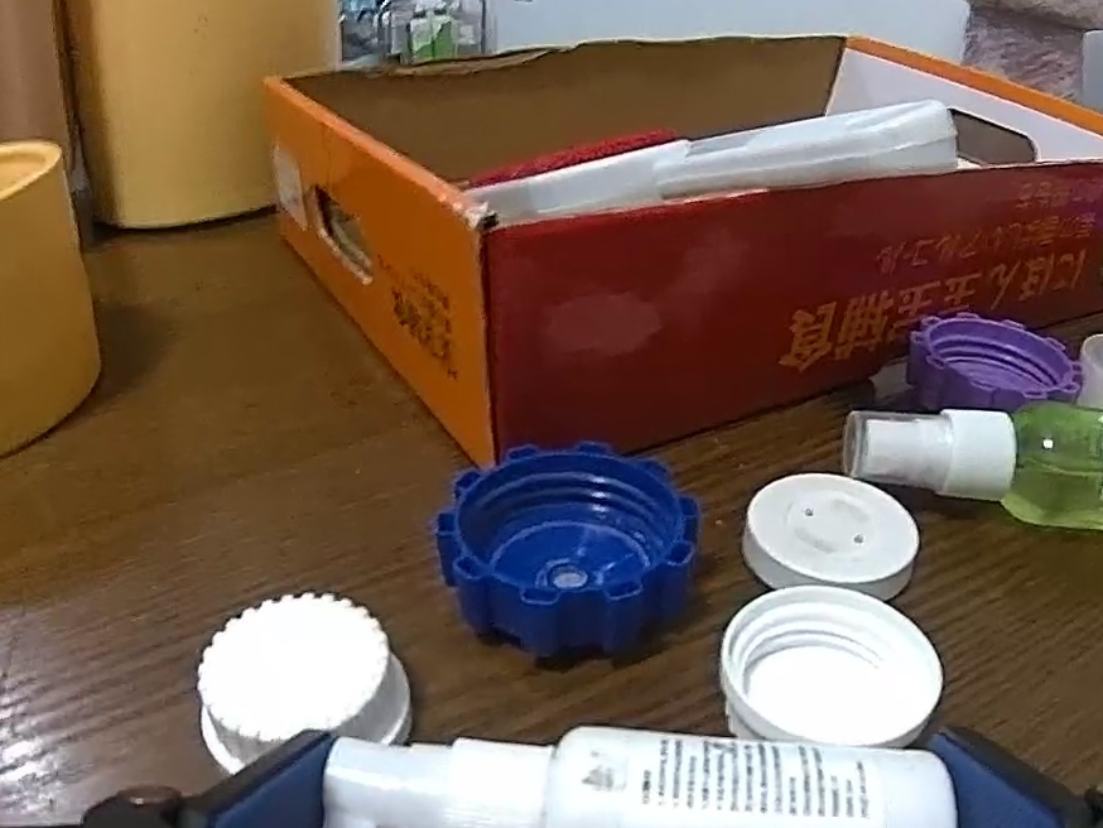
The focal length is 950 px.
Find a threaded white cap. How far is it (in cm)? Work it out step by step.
Position in the image: (832, 683)
Edge pixels: (720, 658), (943, 674)
Size in pixels = √((943 - 720)² + (674 - 658)²) = 224 px
True size ≈ 4.3 cm
Depth = focal length · true size / size in pixels = 950 · 4.3 / 224 = 18.2 cm
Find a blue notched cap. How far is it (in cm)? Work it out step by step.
Position in the image: (568, 554)
Edge pixels: (438, 557), (699, 546)
Size in pixels = √((699 - 438)² + (557 - 546)²) = 261 px
True size ≈ 5.3 cm
Depth = focal length · true size / size in pixels = 950 · 5.3 / 261 = 19.3 cm
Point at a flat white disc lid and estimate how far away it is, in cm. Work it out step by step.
Position in the image: (832, 533)
Edge pixels: (743, 525), (919, 543)
Size in pixels = √((919 - 743)² + (543 - 525)²) = 177 px
True size ≈ 4.2 cm
Depth = focal length · true size / size in pixels = 950 · 4.2 / 177 = 22.5 cm
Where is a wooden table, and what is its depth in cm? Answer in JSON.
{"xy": [77, 624], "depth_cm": 18.9}
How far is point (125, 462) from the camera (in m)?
0.242
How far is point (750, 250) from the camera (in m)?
0.230
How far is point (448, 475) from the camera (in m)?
0.242
